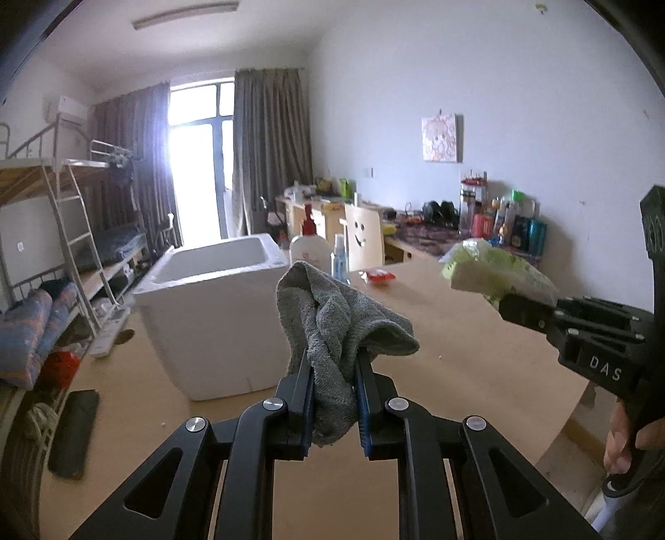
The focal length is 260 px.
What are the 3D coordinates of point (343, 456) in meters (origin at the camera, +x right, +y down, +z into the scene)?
(0.010, 0.168, 0.219)

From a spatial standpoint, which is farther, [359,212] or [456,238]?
[359,212]

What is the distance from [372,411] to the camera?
72 millimetres

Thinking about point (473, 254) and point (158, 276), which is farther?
point (158, 276)

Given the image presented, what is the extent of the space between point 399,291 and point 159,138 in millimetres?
3679

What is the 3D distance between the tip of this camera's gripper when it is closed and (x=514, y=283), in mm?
135

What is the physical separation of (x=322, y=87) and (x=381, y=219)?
8.757 feet

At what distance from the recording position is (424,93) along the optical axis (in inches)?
47.19

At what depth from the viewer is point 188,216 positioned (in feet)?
10.20

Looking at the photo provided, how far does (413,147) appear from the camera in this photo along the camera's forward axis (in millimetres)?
1465

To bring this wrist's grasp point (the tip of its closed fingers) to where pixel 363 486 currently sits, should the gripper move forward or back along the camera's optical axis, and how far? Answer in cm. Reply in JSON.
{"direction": "forward", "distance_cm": 5.6}

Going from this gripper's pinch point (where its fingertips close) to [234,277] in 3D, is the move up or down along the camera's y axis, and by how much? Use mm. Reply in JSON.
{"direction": "up", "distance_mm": 47}

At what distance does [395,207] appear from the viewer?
1.83 m

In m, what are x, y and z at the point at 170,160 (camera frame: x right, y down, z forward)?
(-2.183, -1.718, 2.576)

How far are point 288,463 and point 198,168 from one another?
377.5cm

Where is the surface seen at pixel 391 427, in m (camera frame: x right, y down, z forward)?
(0.018, 0.042, 0.069)

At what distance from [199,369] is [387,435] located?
0.26 meters

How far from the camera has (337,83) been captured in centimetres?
210.1

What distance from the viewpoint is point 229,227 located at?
340.8 centimetres

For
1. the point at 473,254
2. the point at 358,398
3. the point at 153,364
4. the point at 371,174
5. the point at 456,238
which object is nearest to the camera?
the point at 358,398

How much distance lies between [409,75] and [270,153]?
2.36 m

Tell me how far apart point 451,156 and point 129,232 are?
3517 mm

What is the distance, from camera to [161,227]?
2.23 metres

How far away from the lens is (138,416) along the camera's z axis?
0.767 ft

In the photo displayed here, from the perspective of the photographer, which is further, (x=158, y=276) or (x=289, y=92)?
(x=289, y=92)

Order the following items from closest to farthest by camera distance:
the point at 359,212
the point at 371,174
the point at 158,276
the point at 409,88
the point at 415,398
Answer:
the point at 158,276, the point at 415,398, the point at 359,212, the point at 409,88, the point at 371,174

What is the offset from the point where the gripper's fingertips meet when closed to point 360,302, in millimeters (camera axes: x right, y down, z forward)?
(14, -28, 3)
